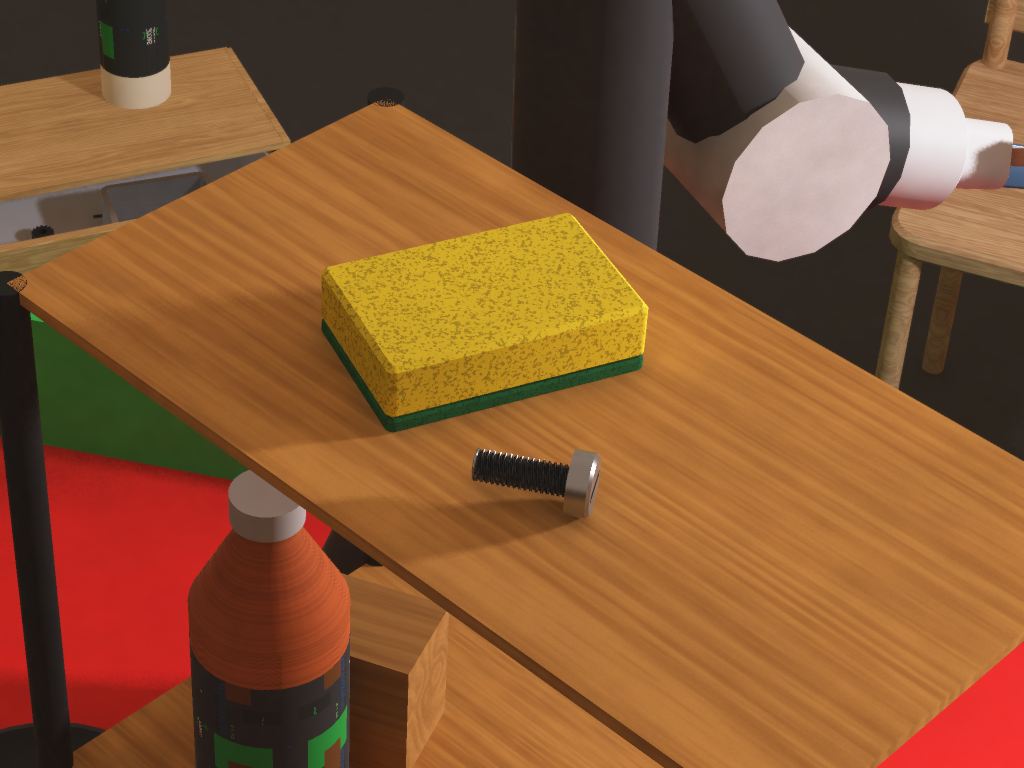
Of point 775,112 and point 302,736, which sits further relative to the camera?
point 775,112

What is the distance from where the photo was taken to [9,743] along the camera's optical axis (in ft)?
4.549

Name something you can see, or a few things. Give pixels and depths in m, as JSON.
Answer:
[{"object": "bottle", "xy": [269, 641], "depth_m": 0.940}, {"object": "sponge", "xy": [481, 321], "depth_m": 0.849}]

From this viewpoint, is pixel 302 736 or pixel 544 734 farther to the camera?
pixel 544 734

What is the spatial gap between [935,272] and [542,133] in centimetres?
225.9

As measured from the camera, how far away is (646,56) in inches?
42.43

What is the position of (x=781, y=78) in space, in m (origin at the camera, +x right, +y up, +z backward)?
(0.129, 0.146, -1.145)

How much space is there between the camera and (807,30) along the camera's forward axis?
3.791 metres

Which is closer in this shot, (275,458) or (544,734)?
(275,458)

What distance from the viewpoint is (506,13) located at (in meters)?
3.787

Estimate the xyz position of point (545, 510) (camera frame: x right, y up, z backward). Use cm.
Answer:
(1.1, -4.3, -81.6)

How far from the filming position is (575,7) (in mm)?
1054

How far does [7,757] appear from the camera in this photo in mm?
1388

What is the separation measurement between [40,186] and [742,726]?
6.154ft

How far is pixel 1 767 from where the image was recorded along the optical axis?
1387 mm

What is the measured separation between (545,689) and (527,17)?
0.311 meters

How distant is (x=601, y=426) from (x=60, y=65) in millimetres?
2882

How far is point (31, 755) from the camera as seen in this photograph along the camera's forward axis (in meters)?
1.393
